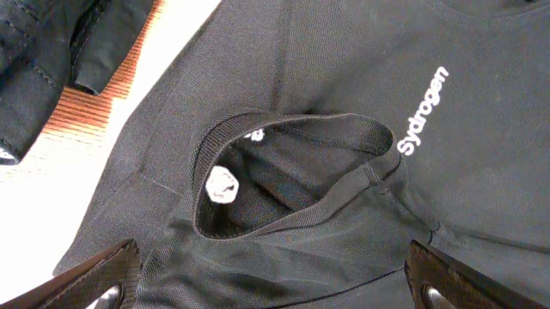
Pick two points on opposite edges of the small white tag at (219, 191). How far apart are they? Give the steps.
Real size ≈ 1.6 cm
Edge pixels: (215, 202), (229, 172)
Size in the image = √((229 - 215)² + (202 - 172)²) = 33 px
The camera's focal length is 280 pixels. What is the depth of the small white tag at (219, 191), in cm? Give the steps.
Distance = focal length · real size / size in the image = 280 · 1.6 / 33 = 13.6 cm
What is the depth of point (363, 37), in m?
0.18
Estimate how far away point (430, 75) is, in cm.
18.9
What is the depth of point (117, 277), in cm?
8.1
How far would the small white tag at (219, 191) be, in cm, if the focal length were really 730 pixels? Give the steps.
Distance = focal length · real size / size in the image = 730 · 1.6 / 33 = 35.4 cm
